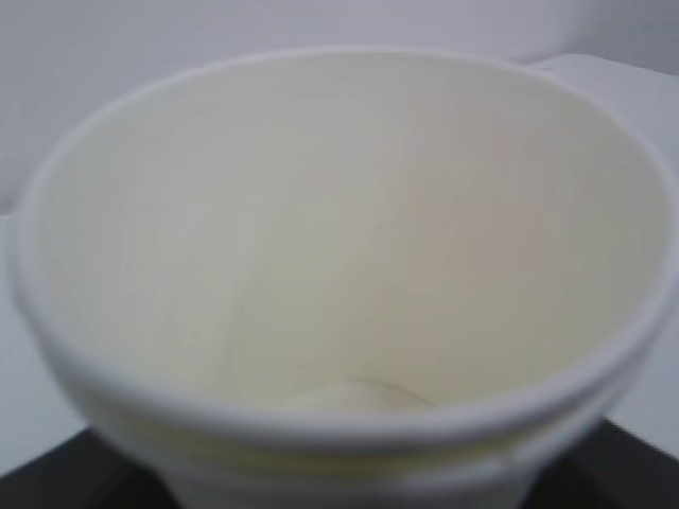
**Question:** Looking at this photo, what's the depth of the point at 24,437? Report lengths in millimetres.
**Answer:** 198

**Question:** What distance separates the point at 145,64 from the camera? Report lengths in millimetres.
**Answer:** 367

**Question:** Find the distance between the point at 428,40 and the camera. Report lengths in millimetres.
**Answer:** 516

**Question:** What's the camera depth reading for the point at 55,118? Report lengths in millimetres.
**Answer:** 347

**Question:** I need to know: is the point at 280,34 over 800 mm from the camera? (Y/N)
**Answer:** N

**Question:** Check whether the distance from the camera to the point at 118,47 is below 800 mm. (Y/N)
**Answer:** Y

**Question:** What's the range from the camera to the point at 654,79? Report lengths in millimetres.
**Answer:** 581

